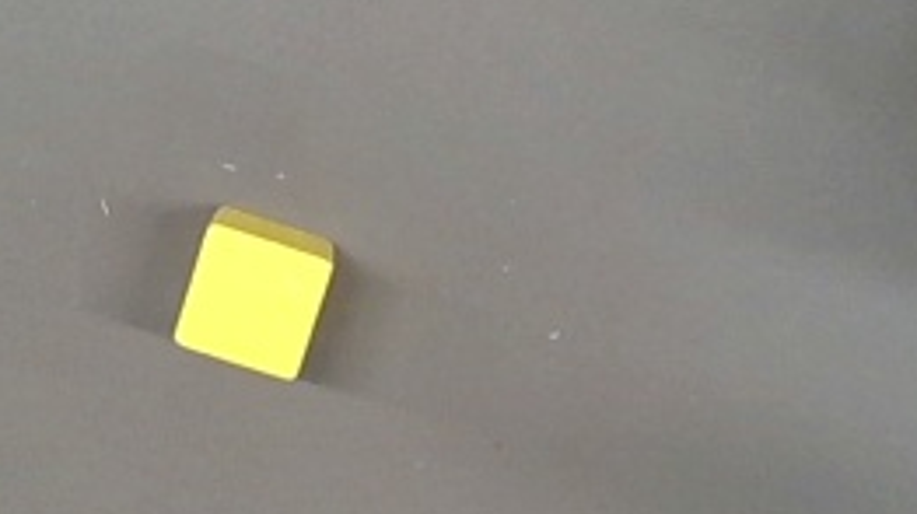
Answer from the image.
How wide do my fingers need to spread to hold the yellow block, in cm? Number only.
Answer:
5.0
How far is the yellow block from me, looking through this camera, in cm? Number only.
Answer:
51.3
